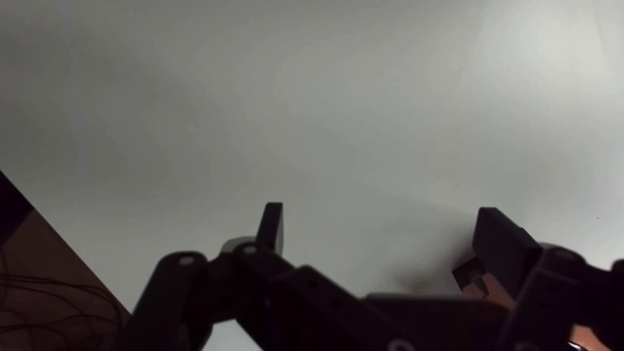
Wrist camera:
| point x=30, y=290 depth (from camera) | 1559mm |
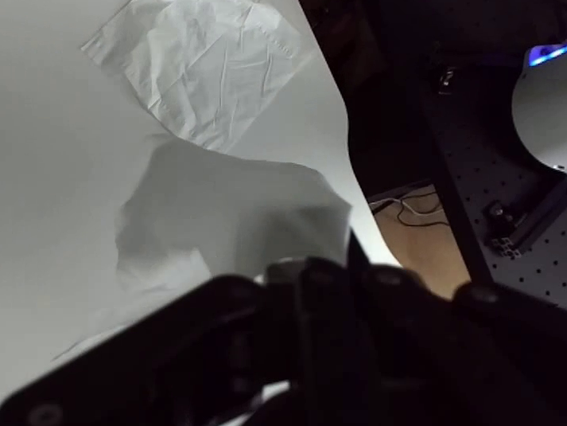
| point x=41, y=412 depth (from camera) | 84mm |
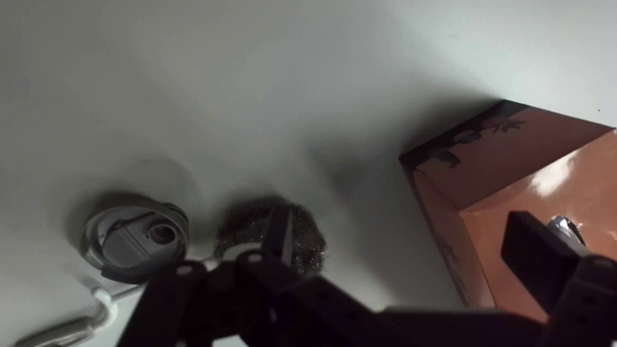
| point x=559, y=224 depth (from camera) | 266mm |
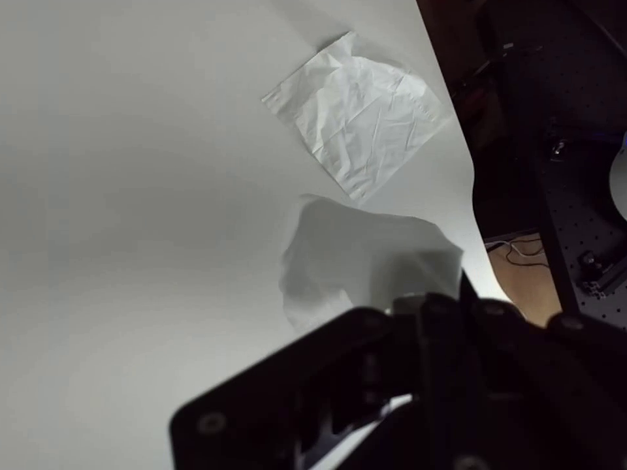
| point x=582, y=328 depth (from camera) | 113mm |
